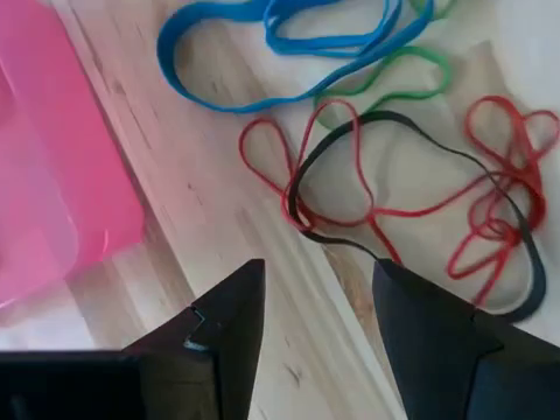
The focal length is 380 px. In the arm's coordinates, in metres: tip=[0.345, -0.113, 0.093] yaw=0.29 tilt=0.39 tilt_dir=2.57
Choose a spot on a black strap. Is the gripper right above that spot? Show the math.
Black strap: at (376, 116)
Where the gripper would land: (359, 237)
Gap right in the image ≈ 0.009 m
Gap up in the image ≈ 0.066 m
Image right, in the arm's axes = (cos(yaw), sin(yaw)) = (cos(0.29), sin(0.29)) = (0.958, 0.286)
Image up, in the arm's axes = (-sin(yaw), cos(yaw)) = (-0.286, 0.958)
Move = gap right · image right + gap up · image up = 0.009 · (0.958, 0.286) + 0.066 · (-0.286, 0.958) = (-0.010, 0.066) m
Target = tip + move = (0.345, -0.113) + (-0.010, 0.066) = (0.335, -0.047) m
Length of the move = √((-0.010)² + 0.066²) = 0.067 m
Lined up (within 0.02 m)? 0.067 ≥ 0.02, so no
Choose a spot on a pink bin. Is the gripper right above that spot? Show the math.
Pink bin: at (39, 182)
Where the gripper would land: (359, 237)
Gap right in the image ≈ -0.218 m
Gap up in the image ≈ 0.033 m
Image right, in the arm's axes = (cos(yaw), sin(yaw)) = (cos(0.29), sin(0.29)) = (0.958, 0.286)
Image up, in the arm's axes = (-sin(yaw), cos(yaw)) = (-0.286, 0.958)
Move = gap right · image right + gap up · image up = -0.218 · (0.958, 0.286) + 0.033 · (-0.286, 0.958) = (-0.218, -0.031) m
Target = tip + move = (0.345, -0.113) + (-0.218, -0.031) = (0.127, -0.144) m
Length of the move = √((-0.218)² + (-0.031)²) = 0.220 m
Lined up (within 0.02 m)? 0.220 ≥ 0.02, so no
